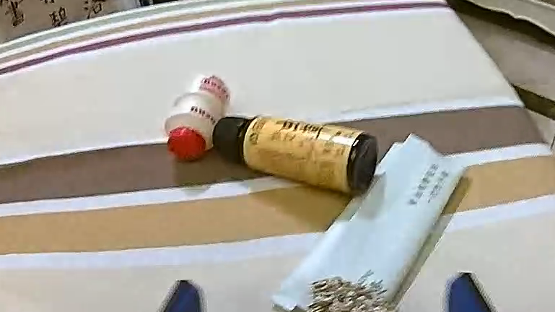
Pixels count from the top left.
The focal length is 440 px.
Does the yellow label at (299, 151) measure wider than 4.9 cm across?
No.
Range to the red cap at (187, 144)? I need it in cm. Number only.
18.8
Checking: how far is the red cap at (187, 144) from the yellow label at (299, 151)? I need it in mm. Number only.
56
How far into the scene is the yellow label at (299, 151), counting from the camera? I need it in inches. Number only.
6.6
